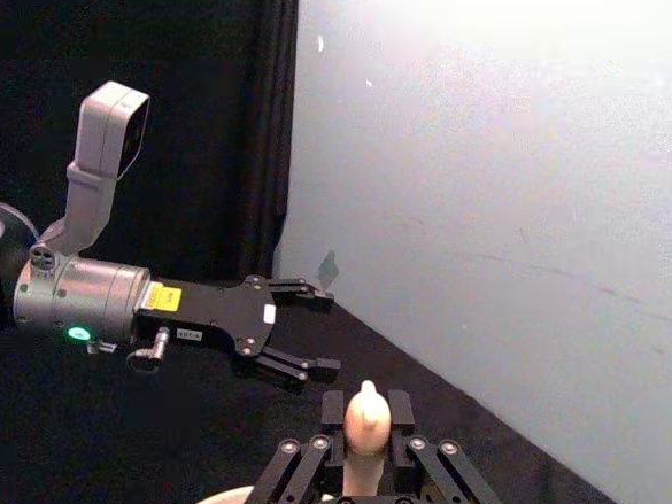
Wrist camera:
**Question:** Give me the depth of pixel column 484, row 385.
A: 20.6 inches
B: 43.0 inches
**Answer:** A

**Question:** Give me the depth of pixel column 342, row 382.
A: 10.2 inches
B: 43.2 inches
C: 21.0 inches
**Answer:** C

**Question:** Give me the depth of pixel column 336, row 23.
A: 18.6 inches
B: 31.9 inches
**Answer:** B

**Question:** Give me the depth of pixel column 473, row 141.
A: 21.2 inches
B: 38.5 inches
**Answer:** A

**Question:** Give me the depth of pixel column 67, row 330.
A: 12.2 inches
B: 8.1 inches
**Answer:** A

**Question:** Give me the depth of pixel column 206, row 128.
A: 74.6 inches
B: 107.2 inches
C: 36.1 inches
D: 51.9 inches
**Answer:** C

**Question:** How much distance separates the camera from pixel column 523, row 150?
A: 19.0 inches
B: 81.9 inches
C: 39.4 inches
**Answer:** A

